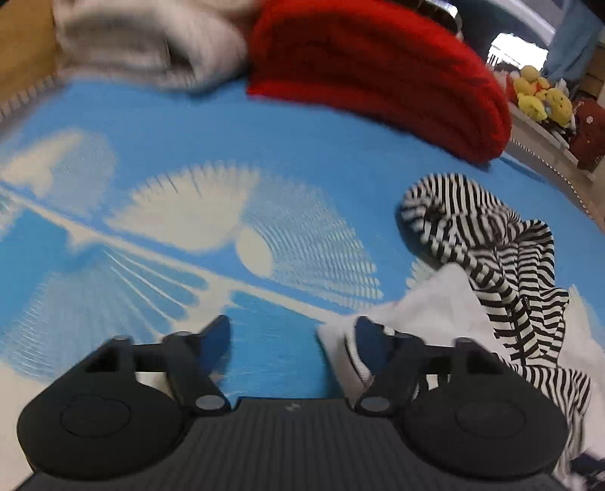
Depth estimate for the folded beige garment seen at (x=151, y=41), please. Report lengths in centimeters. A rough figure will do. -> 38
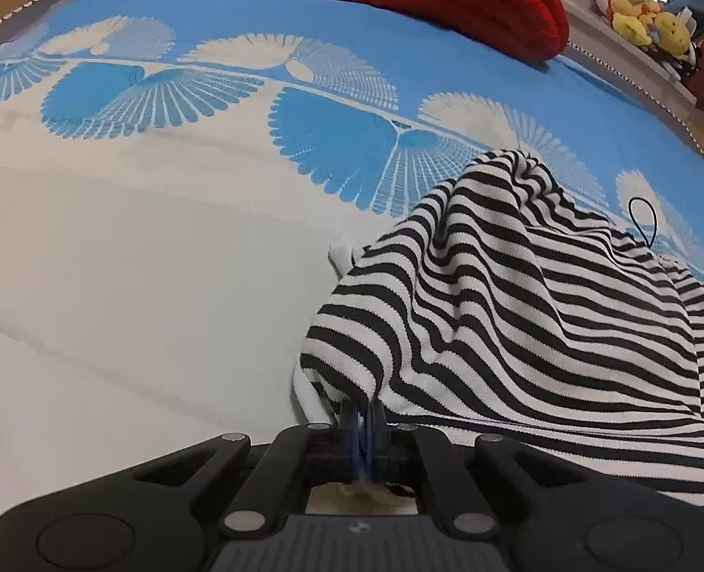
Depth estimate for the bed cover seen at (x=162, y=276), please. Report lengths in centimeters. A rough figure will do. -> 24
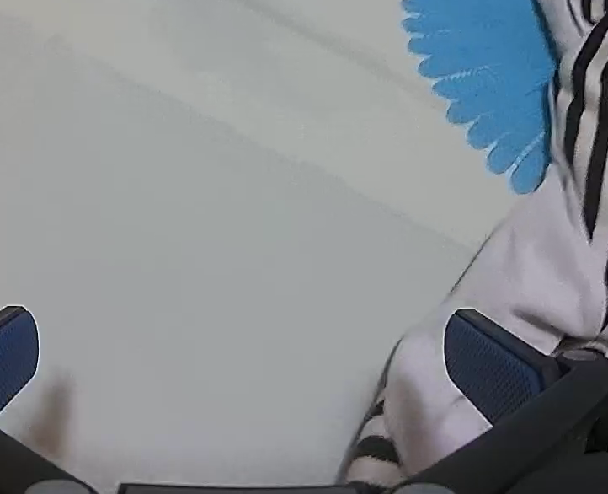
Depth estimate for the bed sheet seen at (x=93, y=121), please. Report lengths in centimeters. A rough figure will do. -> 25
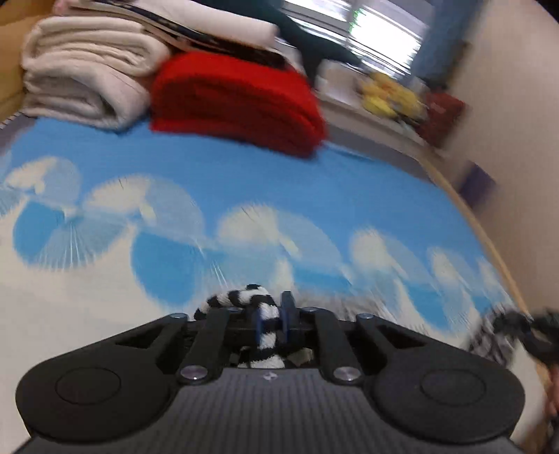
Depth estimate for the bed cover seen at (x=314, y=202), please. Report lengths in centimeters. A rough figure will do. -> 69
